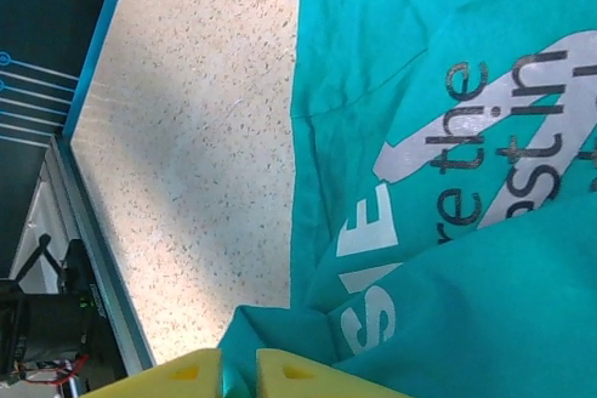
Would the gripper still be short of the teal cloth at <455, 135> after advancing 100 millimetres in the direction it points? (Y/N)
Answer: N.
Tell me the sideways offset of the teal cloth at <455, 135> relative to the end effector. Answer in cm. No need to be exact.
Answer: Right by 7 centimetres.
